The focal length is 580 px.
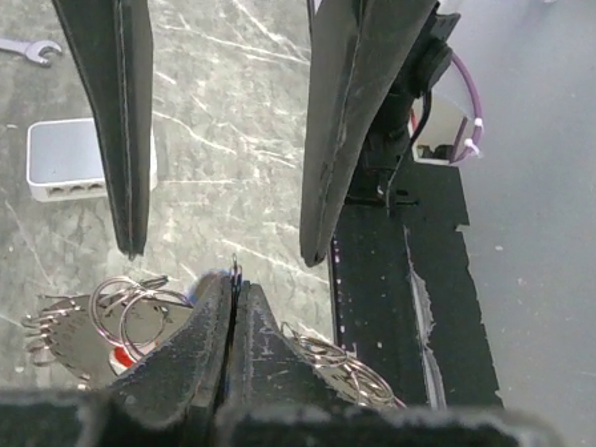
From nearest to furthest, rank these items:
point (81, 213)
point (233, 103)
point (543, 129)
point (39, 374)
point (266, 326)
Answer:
point (266, 326), point (39, 374), point (81, 213), point (233, 103), point (543, 129)

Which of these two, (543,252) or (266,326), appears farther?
(543,252)

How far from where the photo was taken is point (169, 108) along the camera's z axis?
0.538m

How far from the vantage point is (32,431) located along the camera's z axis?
3.2 cm

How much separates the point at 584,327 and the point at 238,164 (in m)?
0.318

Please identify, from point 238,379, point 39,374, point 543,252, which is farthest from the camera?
point 543,252

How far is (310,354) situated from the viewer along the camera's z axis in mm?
422

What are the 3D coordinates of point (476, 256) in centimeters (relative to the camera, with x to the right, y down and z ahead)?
(15.1, 2.8, 49.6)

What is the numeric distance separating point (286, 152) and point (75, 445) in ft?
1.660

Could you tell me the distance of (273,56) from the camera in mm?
602

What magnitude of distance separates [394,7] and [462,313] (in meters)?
0.377

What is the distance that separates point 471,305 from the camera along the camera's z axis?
0.466 m

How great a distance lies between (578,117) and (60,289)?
0.535m

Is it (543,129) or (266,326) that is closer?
(266,326)

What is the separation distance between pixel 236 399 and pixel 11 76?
0.551 metres

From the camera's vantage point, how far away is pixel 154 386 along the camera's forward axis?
80mm

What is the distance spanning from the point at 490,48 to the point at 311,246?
0.587 metres

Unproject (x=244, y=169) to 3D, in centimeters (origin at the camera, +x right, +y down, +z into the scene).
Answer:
(-4.9, -4.8, 51.2)

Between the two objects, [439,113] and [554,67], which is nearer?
[439,113]

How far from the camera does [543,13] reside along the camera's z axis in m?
0.715

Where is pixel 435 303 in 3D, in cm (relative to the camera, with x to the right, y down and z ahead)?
(10.8, 6.4, 46.2)

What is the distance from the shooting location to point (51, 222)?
450mm

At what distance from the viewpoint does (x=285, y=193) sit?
0.505 meters
